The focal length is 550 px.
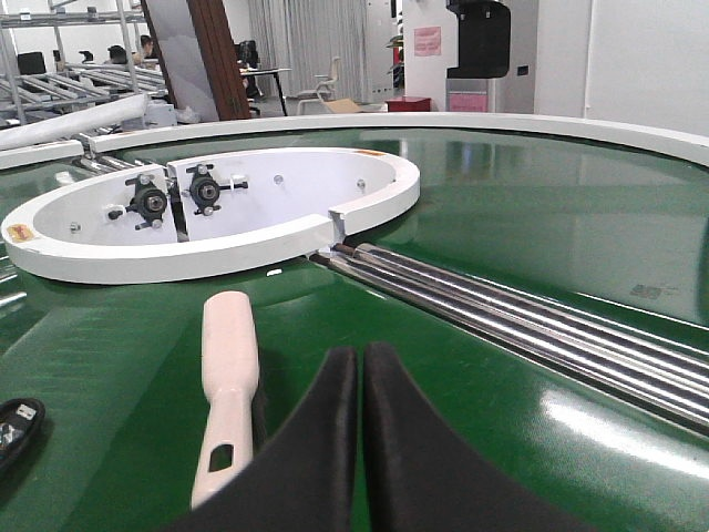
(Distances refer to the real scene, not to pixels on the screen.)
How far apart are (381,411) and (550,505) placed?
31 mm

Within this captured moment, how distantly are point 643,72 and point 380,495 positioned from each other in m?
3.431

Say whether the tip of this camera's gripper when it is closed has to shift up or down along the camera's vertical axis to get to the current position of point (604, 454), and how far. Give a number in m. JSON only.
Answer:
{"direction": "down", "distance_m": 0.096}

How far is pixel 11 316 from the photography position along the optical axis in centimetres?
57.9

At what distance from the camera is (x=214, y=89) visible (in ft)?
6.578

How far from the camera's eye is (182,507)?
32.6cm

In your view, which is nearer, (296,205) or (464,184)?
(464,184)

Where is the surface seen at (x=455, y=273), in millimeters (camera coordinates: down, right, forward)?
(27, 112, 613)

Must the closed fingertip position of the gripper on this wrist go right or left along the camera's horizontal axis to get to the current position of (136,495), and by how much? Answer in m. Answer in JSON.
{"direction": "left", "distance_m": 0.133}

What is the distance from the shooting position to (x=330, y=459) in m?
0.075

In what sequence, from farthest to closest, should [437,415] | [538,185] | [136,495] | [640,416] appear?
[538,185] > [640,416] > [136,495] > [437,415]

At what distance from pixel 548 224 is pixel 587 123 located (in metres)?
0.615

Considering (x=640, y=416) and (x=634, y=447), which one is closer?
(x=634, y=447)

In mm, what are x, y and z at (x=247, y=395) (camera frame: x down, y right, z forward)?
(86, -63, 321)

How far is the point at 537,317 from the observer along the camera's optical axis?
0.502 metres

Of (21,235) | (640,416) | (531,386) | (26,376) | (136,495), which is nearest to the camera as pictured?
(136,495)

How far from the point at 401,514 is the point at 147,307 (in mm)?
560

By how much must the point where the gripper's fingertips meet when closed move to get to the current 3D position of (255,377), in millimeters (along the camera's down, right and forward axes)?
(52, -64, 230)

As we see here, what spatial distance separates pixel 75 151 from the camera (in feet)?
4.724

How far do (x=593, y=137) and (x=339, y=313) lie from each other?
916 millimetres

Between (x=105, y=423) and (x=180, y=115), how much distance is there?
1895mm

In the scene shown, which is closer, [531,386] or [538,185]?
[531,386]

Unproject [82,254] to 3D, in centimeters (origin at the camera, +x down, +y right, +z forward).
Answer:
(0.6, -31.3, 63.2)

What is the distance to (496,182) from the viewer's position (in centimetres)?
95.4

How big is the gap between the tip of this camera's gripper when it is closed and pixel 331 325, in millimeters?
398

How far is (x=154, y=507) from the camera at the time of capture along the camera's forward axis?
328 mm

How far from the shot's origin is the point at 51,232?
2.698 feet
